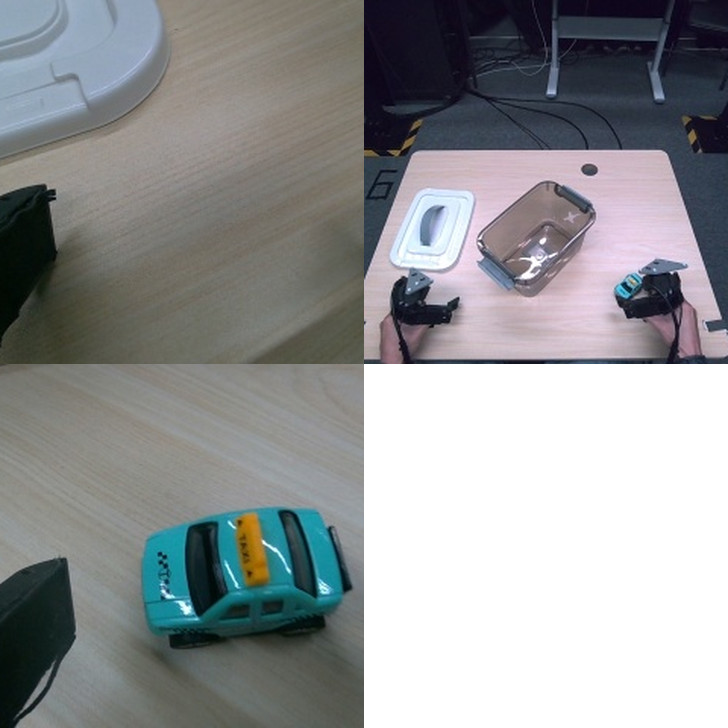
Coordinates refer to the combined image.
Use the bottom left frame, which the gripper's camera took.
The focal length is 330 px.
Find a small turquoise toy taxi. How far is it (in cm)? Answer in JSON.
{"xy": [243, 573], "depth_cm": 9.2}
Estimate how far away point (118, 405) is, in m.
0.163
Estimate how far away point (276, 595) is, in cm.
9.0
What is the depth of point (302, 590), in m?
0.093
